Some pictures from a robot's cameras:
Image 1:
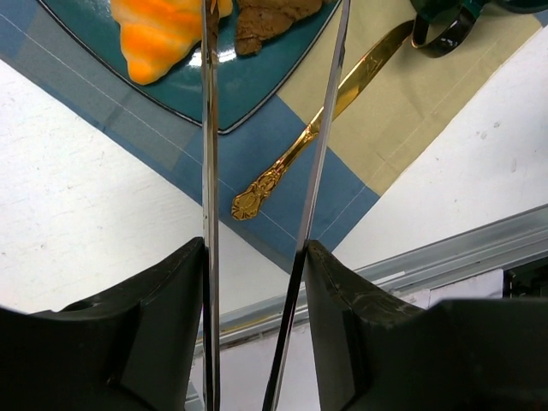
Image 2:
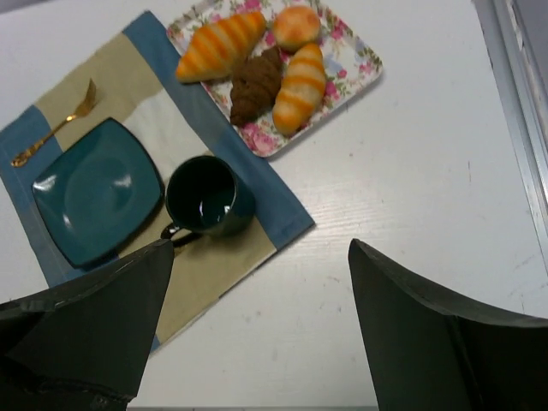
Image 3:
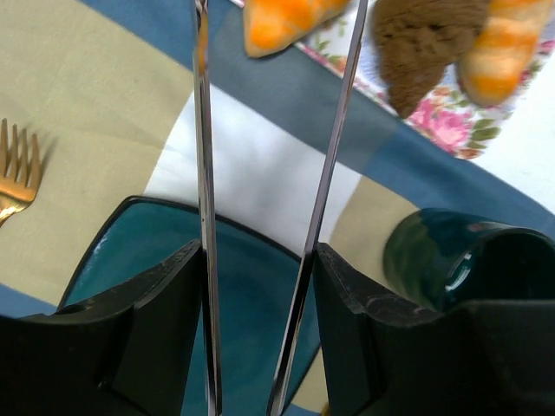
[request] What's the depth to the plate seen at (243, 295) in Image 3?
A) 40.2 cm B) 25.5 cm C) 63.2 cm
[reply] B
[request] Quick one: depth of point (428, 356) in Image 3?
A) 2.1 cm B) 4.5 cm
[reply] B
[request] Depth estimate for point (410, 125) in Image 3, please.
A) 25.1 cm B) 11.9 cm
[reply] A
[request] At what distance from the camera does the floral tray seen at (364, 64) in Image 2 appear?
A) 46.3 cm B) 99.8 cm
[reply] A
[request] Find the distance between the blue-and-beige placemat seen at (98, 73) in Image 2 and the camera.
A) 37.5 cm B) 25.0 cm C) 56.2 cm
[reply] C
